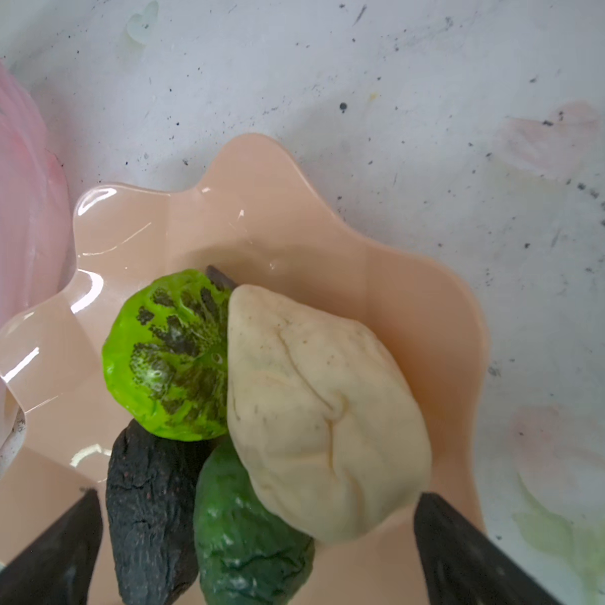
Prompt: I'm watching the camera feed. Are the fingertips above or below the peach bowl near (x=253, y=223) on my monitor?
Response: Below.

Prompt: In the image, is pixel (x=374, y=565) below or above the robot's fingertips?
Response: Below.

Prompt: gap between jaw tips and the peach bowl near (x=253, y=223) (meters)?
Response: Approximately 0.115 m.

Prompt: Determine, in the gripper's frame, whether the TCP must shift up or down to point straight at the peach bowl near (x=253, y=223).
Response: Up.

